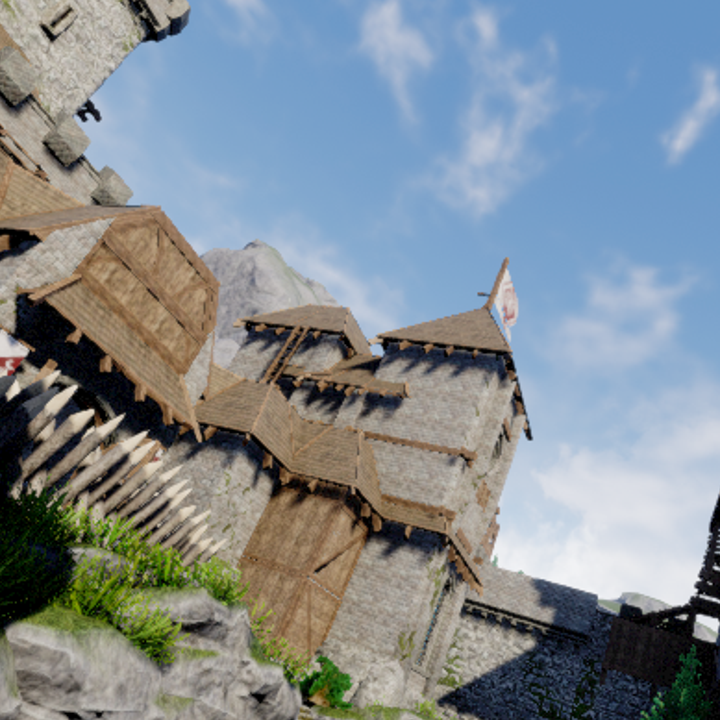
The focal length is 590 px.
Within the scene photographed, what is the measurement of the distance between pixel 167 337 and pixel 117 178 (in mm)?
18104

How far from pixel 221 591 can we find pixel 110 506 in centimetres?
285

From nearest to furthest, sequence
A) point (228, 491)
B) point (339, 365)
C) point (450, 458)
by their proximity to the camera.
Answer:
1. point (228, 491)
2. point (450, 458)
3. point (339, 365)

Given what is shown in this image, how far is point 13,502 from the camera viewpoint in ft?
26.6

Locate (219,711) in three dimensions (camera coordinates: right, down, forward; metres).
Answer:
(-2.35, 5.96, 9.58)

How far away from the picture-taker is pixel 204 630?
31.0 feet

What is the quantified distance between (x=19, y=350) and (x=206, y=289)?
6.15 m

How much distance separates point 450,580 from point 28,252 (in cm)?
1936

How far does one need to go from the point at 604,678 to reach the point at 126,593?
107 feet

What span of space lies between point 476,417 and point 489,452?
1.69m

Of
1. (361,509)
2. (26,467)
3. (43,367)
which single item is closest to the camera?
(26,467)

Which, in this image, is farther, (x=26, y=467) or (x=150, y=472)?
(x=150, y=472)

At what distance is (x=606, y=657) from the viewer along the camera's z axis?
31500 mm

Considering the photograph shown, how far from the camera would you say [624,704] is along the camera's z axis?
2985 cm

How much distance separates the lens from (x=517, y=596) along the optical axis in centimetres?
3525

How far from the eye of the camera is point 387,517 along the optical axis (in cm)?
2375

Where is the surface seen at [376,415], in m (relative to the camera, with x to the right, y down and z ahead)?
(0.89, 2.80, 27.89)

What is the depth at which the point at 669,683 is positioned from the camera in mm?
29529

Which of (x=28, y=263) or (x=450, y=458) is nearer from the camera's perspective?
(x=28, y=263)

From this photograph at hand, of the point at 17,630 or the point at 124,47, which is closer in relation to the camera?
the point at 17,630

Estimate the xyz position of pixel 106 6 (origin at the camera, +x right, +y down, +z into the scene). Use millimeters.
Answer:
(-14204, -19816, 38979)

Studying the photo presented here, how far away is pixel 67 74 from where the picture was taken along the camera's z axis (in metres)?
37.2

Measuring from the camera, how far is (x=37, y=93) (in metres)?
34.9
